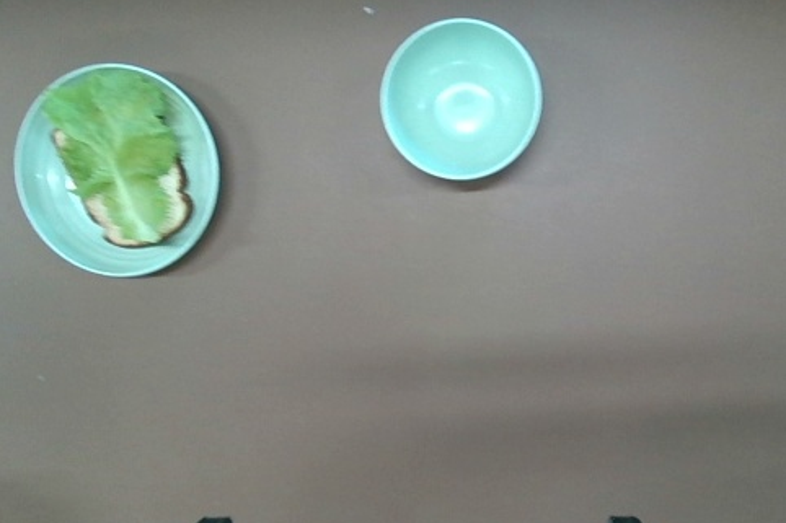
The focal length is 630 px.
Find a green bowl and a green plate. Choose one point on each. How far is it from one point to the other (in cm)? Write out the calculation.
Green bowl: pixel (462, 93), depth ≈ 57.0 cm
Green plate: pixel (56, 212), depth ≈ 61.2 cm
Difference across the image ≈ 40.9 cm
Depth difference = 61.2 - 57.0 = 4.2 cm
Straight-line distance = sqrt(difference across the image^2 + depth difference^2) = sqrt(40.9^2 + 4.2^2) = 41.1 cm
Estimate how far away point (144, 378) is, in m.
0.64
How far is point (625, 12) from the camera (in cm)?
56.7
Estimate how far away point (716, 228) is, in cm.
58.0
